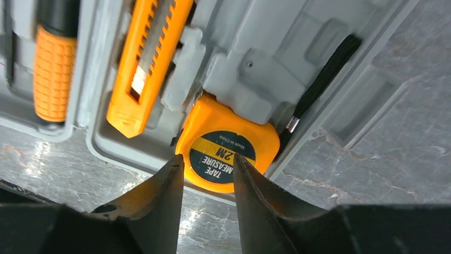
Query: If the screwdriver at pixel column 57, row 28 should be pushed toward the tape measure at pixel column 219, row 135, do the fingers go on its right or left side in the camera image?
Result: left
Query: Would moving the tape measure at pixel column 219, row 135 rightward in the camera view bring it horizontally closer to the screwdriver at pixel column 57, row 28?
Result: no
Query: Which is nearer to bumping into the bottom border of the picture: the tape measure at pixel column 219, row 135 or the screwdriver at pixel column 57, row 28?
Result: the tape measure
